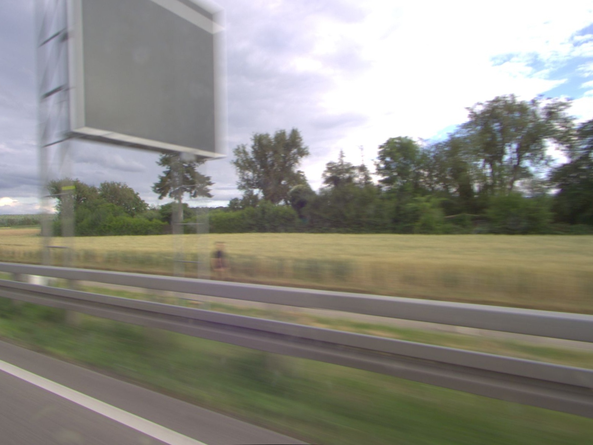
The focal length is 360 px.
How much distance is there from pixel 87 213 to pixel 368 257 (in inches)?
2273

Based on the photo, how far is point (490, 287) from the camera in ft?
37.6

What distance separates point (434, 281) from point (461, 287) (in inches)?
31.5

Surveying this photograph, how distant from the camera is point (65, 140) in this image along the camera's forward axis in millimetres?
6754

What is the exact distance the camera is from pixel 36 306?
20.5ft

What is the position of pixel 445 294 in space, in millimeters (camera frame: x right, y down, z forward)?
(4589, 2160, 11498)

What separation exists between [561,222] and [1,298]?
42608 millimetres

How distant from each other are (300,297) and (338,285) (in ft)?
5.10

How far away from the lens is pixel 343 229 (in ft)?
122

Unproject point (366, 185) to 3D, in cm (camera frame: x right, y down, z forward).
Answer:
(794, -407, 4229)

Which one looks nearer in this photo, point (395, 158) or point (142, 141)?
point (142, 141)

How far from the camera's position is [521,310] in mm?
10240

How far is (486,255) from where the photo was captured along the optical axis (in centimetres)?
1505

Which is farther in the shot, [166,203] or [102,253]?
[166,203]

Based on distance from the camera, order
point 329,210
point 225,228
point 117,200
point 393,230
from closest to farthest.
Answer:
point 393,230
point 329,210
point 225,228
point 117,200

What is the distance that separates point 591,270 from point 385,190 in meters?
35.5

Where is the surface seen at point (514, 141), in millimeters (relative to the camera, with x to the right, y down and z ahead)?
(21329, -7651, 37173)

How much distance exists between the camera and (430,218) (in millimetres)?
32807

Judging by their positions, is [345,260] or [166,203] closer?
[345,260]

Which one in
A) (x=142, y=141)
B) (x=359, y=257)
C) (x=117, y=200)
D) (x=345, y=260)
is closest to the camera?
(x=142, y=141)

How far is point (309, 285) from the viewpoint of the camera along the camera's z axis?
532 inches

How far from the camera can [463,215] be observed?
35434mm

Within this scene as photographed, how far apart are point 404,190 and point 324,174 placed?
10807mm
